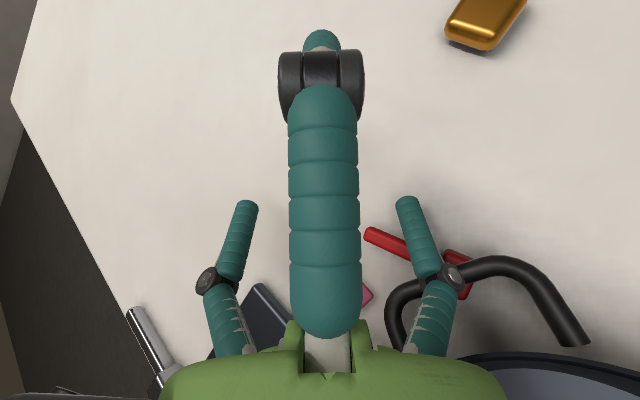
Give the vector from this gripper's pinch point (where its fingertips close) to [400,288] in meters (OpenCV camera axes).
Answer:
(0.042, 0.065, 0.005)

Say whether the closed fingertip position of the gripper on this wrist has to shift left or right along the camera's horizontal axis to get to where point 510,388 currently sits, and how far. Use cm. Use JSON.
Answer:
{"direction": "right", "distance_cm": 9.5}

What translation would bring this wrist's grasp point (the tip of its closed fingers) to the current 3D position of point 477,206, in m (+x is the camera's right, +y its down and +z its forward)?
(0.087, 0.020, 0.010)

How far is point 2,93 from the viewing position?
8.400 ft

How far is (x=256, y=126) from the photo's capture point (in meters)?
0.22

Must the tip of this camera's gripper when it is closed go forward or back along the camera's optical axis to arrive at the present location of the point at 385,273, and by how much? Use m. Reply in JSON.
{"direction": "forward", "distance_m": 0.031}

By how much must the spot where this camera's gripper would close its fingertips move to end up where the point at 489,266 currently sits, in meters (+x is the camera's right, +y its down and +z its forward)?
(0.076, 0.047, -0.016)

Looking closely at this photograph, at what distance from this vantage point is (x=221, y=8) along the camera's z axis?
24.9 cm

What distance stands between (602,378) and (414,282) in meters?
0.07

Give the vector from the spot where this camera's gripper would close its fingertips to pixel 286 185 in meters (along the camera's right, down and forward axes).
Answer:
(-0.030, 0.005, 0.070)

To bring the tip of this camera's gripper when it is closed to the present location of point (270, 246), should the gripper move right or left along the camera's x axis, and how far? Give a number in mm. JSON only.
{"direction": "left", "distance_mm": 44}

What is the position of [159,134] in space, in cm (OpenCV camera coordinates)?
(-18.6, -7.6, 28.6)

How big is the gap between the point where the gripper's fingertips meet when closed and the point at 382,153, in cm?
5.6

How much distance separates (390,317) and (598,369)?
7.6 centimetres

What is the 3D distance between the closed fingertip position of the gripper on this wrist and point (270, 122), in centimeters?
10.6

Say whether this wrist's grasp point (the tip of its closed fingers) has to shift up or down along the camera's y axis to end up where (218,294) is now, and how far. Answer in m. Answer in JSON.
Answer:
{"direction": "down", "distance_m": 0.059}

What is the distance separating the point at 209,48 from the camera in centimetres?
25.4

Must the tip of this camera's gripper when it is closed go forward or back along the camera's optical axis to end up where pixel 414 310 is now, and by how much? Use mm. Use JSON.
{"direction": "forward", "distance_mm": 22}

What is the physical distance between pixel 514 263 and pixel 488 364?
0.152 feet

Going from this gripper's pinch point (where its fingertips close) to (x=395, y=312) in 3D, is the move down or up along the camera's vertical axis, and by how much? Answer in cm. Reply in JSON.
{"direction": "down", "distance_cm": 7.8}
